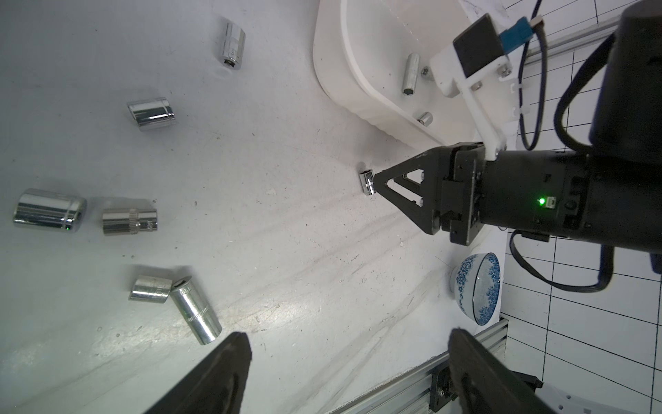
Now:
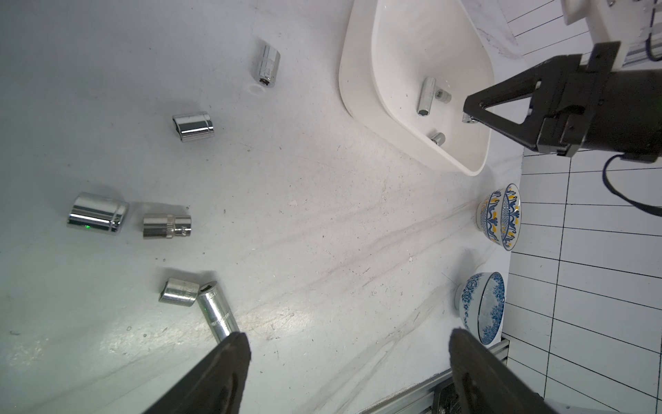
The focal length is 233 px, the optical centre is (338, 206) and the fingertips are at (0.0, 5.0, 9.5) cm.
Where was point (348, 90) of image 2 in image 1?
[324, 70]
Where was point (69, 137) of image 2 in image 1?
[8, 129]
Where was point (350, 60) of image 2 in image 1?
[323, 39]
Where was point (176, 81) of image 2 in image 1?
[129, 66]
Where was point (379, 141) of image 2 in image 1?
[362, 124]
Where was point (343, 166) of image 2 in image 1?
[324, 151]
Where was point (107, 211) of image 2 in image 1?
[59, 207]
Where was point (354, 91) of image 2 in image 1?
[331, 72]
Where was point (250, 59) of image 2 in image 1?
[212, 39]
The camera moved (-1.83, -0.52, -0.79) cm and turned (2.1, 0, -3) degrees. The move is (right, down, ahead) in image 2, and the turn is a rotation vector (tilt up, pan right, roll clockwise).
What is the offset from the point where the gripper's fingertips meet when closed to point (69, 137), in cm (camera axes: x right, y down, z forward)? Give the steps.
Same point in image 1: (8, 129)
Lens distortion: small
With the camera's turn undone = (8, 129) rotated by (-2.1, 0, 3) degrees = (16, 122)
Parallax in x = 16 - 69 = -53 px
Pixels from centre = 16 - 338 = -322 px
Depth = (focal length * move right - pixels from centre * move ahead) / parallax = (233 * (-1.83) - (-322) * (-0.79)) / (-53) = (-426.39 - 254.38) / (-53) = -680.77 / (-53) = 12.8 cm
Right of the camera ~ -14.9 cm
Down from the camera ~ -3.6 cm
Offset = (right, down, depth) - fingertips = (-14.9, -3.6, 12.8) - (0.0, 5.0, 9.5) = (-14.9, -8.6, 3.3) cm
Between the fingers? no
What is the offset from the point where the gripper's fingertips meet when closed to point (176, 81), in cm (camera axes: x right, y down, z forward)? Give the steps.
Same point in image 1: (129, 66)
Lens distortion: small
With the camera's turn undone = (129, 66) rotated by (-2.1, 0, 3) degrees = (141, 67)
Parallax in x = 141 - 176 = -35 px
Pixels from centre = 141 - 338 = -197 px
Depth = (focal length * move right - pixels from centre * move ahead) / parallax = (233 * (-1.83) - (-197) * (-0.79)) / (-35) = (-426.39 - 155.63) / (-35) = -582.02 / (-35) = 16.6 cm
Right of the camera ~ -11.6 cm
Down from the camera ~ -8.3 cm
Offset = (right, down, depth) - fingertips = (-11.6, -8.3, 16.6) - (0.0, 5.0, 9.5) = (-11.6, -13.3, 7.1) cm
Between the fingers? no
